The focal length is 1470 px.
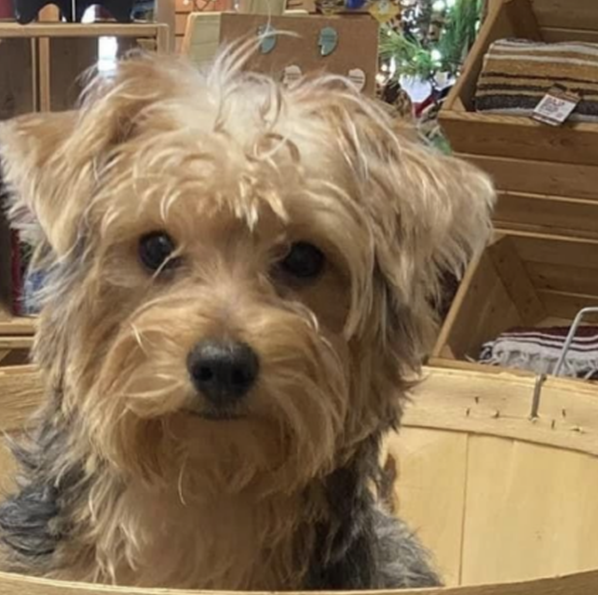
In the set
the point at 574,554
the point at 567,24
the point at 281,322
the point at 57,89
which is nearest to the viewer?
the point at 281,322

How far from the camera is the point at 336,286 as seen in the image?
4.27 ft

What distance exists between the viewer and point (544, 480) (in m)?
1.50

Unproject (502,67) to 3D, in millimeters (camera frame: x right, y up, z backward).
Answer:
(436, 495, -3164)

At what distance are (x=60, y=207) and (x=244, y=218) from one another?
0.56ft

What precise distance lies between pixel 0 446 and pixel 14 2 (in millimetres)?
1131

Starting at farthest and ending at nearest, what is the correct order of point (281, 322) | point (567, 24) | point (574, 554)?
point (567, 24) > point (574, 554) > point (281, 322)

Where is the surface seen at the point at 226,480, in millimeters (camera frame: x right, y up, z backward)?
(-65, -162, -1302)

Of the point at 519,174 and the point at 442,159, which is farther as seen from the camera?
the point at 519,174

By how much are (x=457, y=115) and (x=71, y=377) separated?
6.36 feet

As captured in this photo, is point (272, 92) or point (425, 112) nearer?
point (272, 92)

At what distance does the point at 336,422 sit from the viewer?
1287mm

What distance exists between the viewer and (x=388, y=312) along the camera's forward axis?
1326 millimetres

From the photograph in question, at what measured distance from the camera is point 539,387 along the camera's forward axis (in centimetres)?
148

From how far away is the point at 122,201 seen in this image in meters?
1.25

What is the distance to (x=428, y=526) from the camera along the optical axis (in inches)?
68.7

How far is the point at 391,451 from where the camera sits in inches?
67.3

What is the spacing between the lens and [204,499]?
1.33m

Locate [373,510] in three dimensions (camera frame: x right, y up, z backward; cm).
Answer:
(7, -21, -146)

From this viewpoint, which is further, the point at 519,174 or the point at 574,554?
the point at 519,174

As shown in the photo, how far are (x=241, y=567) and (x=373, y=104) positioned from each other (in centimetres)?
45

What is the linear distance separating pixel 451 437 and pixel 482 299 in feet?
5.93

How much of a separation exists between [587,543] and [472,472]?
171 mm
